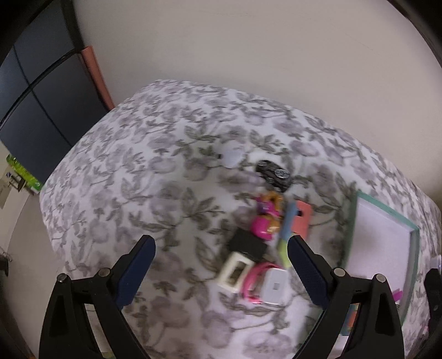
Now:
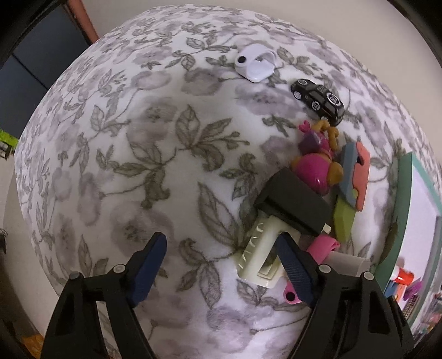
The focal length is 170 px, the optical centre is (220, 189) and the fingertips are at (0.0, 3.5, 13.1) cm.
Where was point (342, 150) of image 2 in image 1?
[286, 209]
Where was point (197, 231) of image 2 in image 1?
[195, 263]
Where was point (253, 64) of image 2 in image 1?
[230, 153]
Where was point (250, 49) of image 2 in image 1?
[227, 146]
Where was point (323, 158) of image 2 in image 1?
[266, 218]
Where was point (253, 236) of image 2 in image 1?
[225, 264]
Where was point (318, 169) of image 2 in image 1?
[261, 225]
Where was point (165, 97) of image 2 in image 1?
[173, 181]
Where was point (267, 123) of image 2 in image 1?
[237, 198]
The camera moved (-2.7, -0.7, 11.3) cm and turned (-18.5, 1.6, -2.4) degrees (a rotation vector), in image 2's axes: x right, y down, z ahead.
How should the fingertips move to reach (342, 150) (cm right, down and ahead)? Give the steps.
Match in image 1: (286, 209)
Lens distortion: too large to triangulate
Depth by eye ≈ 13.6 cm
Right of the camera ≈ 12.4 cm
Down from the camera ≈ -4.0 cm
Offset = (right, down, depth) - fingertips = (12.4, -4.0, 13.6) - (0.0, 3.5, 13.1) = (12.4, -7.5, 0.5) cm
Between the fingers? no
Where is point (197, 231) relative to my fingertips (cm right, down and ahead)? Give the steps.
Match in image 1: (195, 263)
Lens distortion: too large to triangulate
Depth by eye ≈ 14.2 cm
Right of the camera = (x - centre x) * depth / focal length = (197 - 220) * 14.2 / 170 = -1.9 cm
Down from the camera = (y - centre y) * depth / focal length = (231 - 189) * 14.2 / 170 = 3.5 cm
Offset = (right, down, depth) - fingertips = (-1.9, 3.5, 14.2) - (0.0, 3.5, 13.1) = (-1.9, 0.0, 1.1) cm
Between the fingers? maybe
